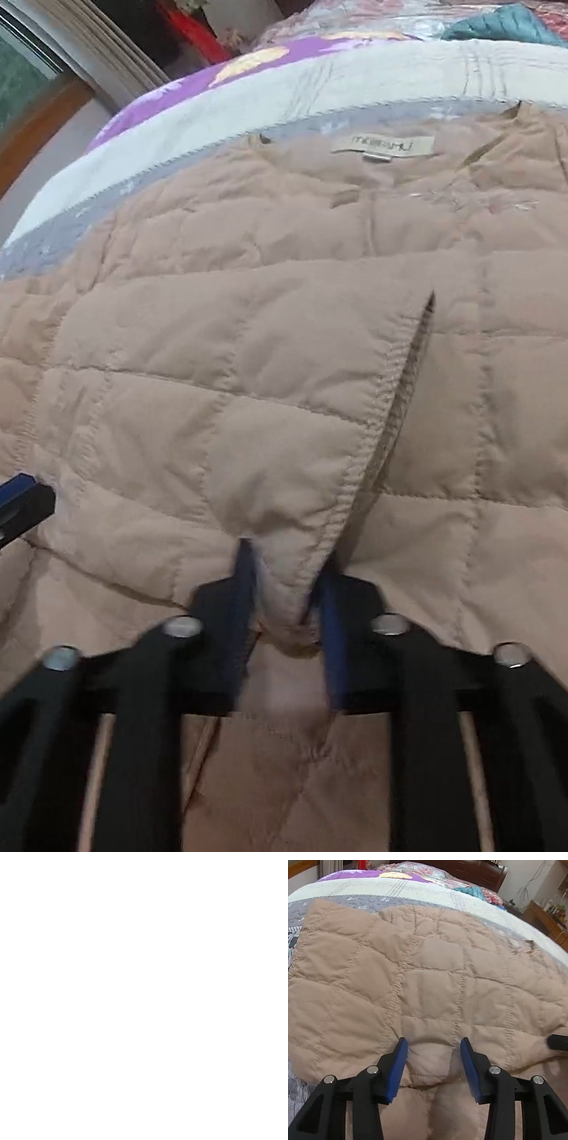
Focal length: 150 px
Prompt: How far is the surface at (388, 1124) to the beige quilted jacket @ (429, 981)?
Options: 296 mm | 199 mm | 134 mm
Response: 134 mm

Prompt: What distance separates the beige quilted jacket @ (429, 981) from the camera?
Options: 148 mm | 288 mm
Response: 148 mm

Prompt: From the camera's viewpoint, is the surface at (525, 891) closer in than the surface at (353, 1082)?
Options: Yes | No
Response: No

